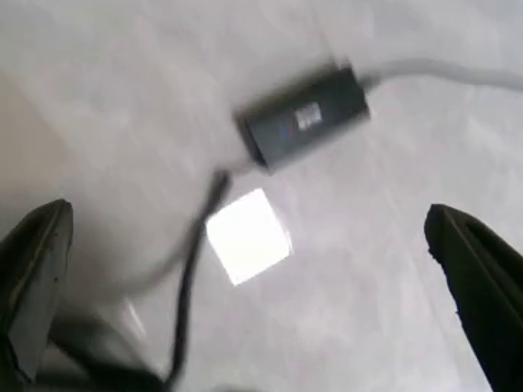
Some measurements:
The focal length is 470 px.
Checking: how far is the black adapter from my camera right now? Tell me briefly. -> Somewhere near 808 mm.
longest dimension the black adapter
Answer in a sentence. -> I'd say 230 mm.
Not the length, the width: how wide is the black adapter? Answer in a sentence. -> It measures about 109 mm.
